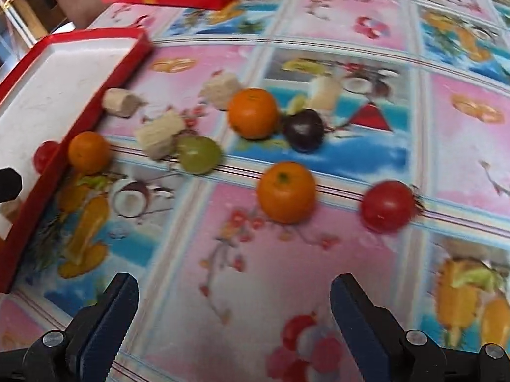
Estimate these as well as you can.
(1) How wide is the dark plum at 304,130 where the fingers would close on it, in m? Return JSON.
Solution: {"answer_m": 0.028}
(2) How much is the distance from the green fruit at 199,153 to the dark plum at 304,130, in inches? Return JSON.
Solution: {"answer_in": 2.7}
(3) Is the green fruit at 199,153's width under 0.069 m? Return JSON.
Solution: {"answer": true}
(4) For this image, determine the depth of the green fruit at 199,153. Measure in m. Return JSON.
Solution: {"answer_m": 0.192}
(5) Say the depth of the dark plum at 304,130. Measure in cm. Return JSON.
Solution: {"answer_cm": 18.4}
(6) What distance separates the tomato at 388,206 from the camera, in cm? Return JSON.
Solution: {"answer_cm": 14.4}
